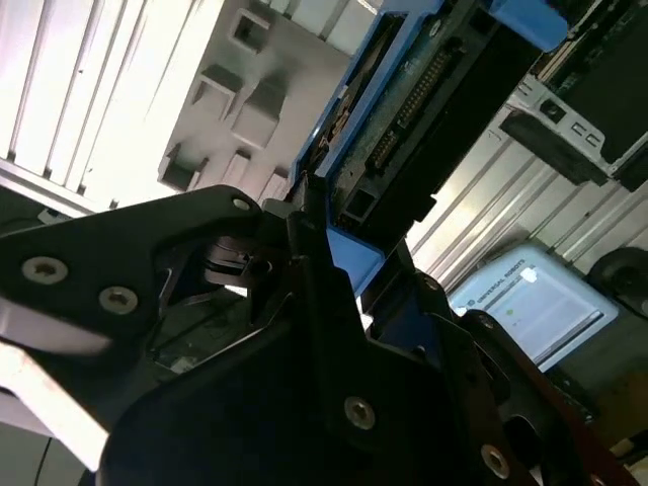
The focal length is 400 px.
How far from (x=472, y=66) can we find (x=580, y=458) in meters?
0.096

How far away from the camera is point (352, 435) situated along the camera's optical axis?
60 millimetres

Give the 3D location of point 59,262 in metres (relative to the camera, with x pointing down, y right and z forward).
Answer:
(0.004, -0.044, 0.067)

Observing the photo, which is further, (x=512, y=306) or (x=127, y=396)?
(x=512, y=306)

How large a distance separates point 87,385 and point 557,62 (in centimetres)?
47.5

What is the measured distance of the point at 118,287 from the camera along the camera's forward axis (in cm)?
6.9

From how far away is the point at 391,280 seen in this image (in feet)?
0.432

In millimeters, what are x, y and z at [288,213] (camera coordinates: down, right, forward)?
(-8, -10, 121)

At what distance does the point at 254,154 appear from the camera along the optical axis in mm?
454

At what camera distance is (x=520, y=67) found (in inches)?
4.11

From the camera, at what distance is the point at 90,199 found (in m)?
0.489

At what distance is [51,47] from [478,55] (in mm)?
458

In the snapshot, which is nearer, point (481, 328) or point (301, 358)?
point (301, 358)

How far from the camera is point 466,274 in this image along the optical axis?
0.555 m

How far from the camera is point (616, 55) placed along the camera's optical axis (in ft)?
1.234

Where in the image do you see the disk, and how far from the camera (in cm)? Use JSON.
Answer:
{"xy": [425, 91], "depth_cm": 11.5}

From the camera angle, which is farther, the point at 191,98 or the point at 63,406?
the point at 191,98
